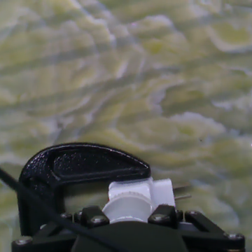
Let me know the depth of the black C-clamp at (83,165). Measure in millimetres. Tell me briefly.
Maybe 318 millimetres.
what's the real distance the white boxy socket at (146,189) to the black C-clamp at (83,165)
Measure in millimetres. Tell me briefly.
Looks like 70 millimetres.
What is the distance between the camera and the light bulb at (127,208) (millimetres)? Answer in a sentence.
The camera is 240 millimetres from the light bulb at (127,208).
From this vantage point, how far off is the spot at (189,174) (millimetres)? Answer in a sentence.
The spot at (189,174) sits about 326 millimetres away.
what is distance of the white boxy socket at (146,189) to the camera
Measure in millimetres. Answer in a sentence.
That's 292 millimetres.
